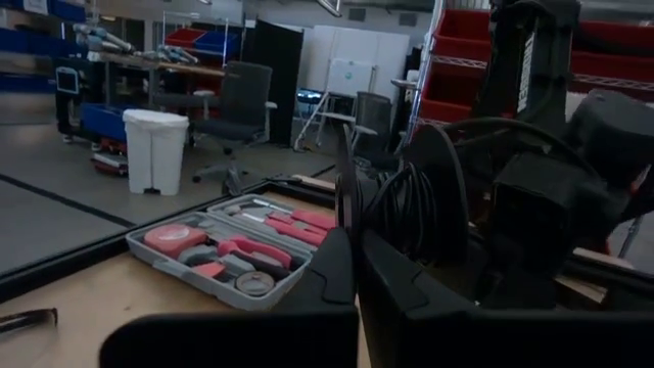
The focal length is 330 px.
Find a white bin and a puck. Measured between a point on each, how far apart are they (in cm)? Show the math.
White bin: at (155, 129), depth ≈ 236.0 cm
Puck: at (255, 282), depth ≈ 35.5 cm
Gap in the image plane ≈ 127.3 cm
Depth gap = 236.0 - 35.5 = 200.5 cm
Straight-line distance = √(gap in the image plane² + depth gap²) = √(127.3² + 200.5²) = 237.5 cm
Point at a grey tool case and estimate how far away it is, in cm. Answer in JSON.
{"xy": [198, 220], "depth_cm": 46.7}
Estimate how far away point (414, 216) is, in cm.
12.4
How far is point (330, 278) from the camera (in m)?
0.07
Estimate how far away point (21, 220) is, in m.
1.88
